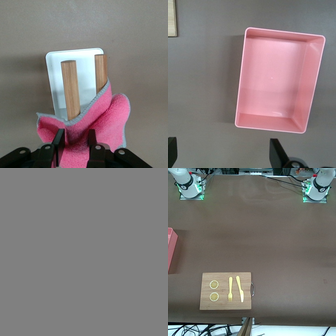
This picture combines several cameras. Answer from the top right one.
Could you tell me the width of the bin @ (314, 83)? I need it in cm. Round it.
26 centimetres
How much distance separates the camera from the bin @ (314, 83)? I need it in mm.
502 millimetres
